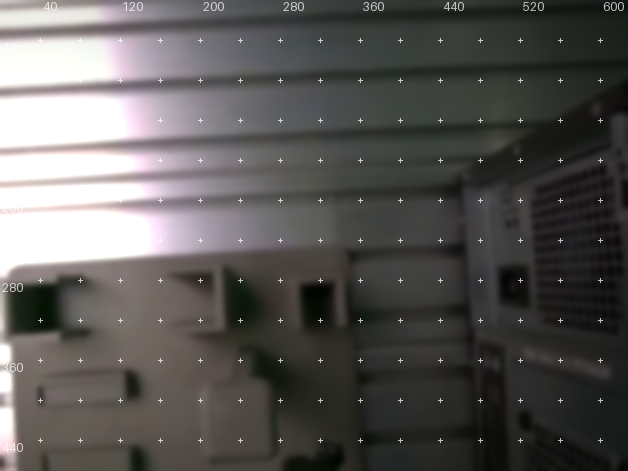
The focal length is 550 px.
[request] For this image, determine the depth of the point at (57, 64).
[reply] The camera is 353 millimetres from the point at (57, 64).
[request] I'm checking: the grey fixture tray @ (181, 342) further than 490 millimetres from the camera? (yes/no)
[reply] No
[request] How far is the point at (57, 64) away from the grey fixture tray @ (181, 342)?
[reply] I'd say 200 millimetres.
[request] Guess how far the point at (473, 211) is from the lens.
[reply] 359 millimetres or so.
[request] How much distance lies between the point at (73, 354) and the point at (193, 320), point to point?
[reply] Around 79 millimetres, point to point.
